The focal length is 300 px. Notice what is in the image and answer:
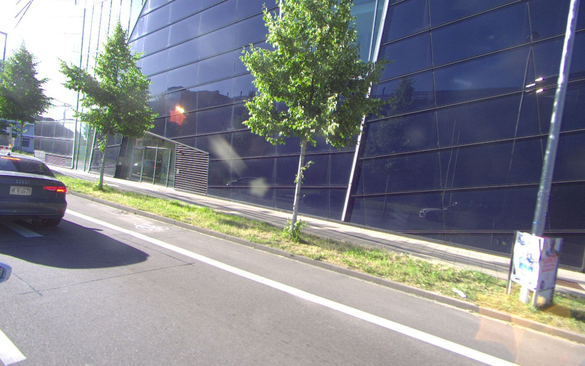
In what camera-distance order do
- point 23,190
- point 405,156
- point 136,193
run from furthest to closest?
point 136,193
point 405,156
point 23,190

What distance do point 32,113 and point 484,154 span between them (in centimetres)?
2289

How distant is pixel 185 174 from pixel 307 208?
26.6ft

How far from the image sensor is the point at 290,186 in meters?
13.2

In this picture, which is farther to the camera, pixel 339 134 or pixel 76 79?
pixel 76 79

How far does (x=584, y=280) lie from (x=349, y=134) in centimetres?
669

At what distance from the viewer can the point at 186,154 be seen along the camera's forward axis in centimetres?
1699

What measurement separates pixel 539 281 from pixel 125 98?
13.7m

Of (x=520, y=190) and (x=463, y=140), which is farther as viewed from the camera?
(x=463, y=140)

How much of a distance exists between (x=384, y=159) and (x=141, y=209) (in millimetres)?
8573

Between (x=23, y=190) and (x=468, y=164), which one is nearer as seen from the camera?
(x=23, y=190)

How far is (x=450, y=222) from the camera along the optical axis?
32.5 ft

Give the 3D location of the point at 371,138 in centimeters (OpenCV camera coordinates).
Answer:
(294, -190, 1141)

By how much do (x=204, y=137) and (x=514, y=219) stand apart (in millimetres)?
13935

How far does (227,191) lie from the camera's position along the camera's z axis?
15182 mm

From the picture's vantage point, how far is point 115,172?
819 inches

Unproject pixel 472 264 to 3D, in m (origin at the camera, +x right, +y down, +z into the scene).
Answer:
(4.53, 1.79, 7.65)

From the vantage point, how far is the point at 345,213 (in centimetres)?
1183

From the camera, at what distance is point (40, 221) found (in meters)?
6.67

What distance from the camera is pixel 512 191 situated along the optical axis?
29.8 feet

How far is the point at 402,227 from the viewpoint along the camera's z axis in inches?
420

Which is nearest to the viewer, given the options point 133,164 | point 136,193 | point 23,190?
point 23,190

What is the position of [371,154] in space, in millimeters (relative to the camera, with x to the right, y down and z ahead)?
(2933, -1321, 11371)
